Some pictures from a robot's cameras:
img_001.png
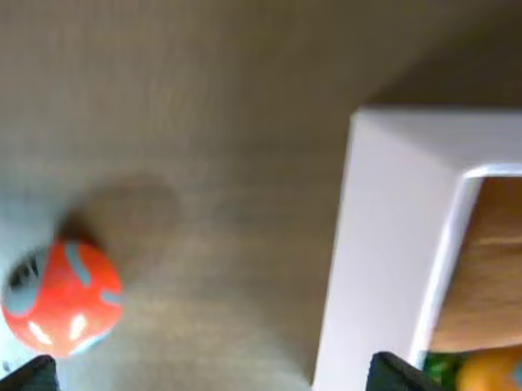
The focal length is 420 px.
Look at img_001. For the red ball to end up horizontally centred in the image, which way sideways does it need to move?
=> Right
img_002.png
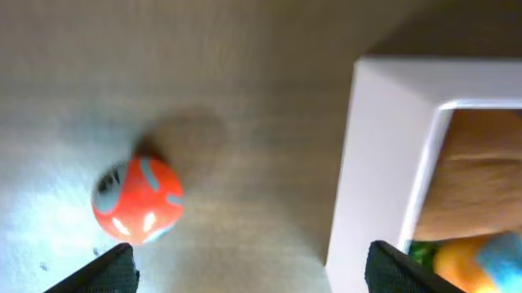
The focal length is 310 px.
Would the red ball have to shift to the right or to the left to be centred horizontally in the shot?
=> Right
